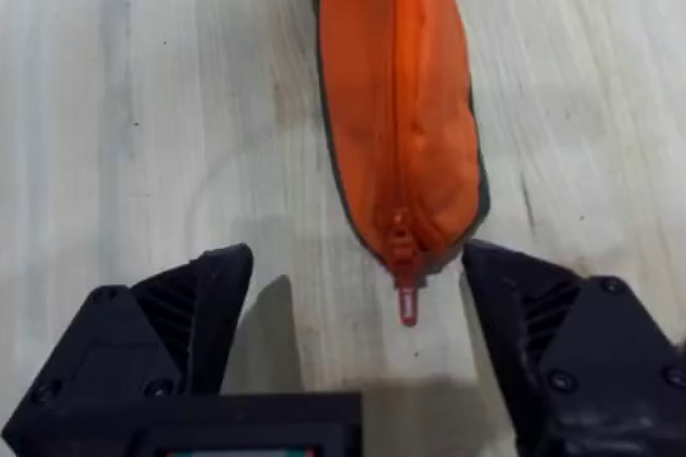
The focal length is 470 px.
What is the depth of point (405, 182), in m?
0.191
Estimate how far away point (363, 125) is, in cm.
22.3
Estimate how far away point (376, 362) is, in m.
0.247
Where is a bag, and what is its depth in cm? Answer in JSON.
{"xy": [393, 52], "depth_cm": 18.8}
